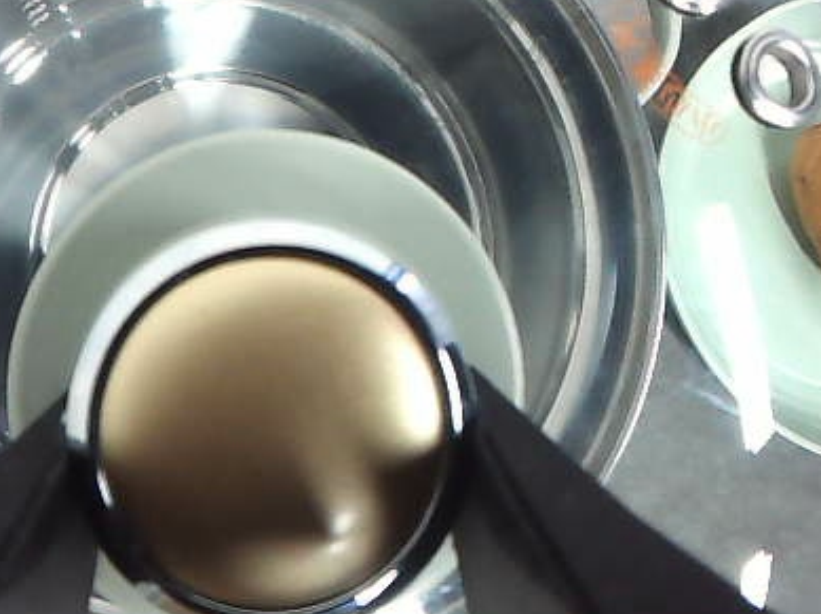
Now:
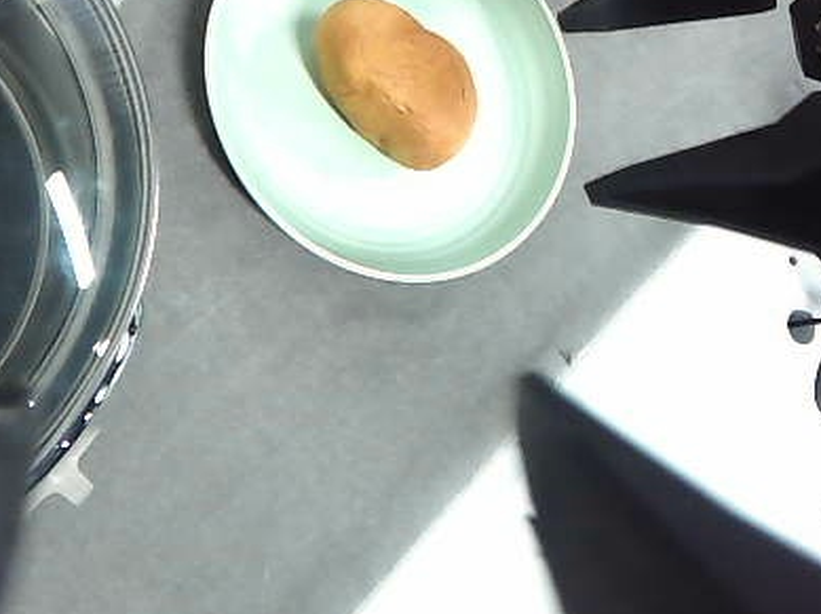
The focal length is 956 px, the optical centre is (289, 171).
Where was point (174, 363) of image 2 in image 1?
hidden
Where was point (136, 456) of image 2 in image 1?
hidden
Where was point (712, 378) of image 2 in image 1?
out of view
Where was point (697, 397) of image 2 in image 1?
out of view
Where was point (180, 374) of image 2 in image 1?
hidden
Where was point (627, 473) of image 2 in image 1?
on the gripper
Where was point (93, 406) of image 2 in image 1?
hidden
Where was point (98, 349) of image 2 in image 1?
hidden
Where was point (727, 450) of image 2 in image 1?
out of view
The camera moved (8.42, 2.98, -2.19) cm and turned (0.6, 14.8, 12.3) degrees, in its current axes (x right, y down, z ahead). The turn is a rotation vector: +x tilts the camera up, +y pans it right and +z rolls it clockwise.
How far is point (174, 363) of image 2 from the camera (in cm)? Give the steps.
Same point in image 1: hidden, so can't triangulate
Depth by eye ≈ 43.7 cm
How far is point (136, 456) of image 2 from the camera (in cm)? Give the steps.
Same point in image 1: hidden, so can't triangulate
Depth by eye ≈ 42.2 cm
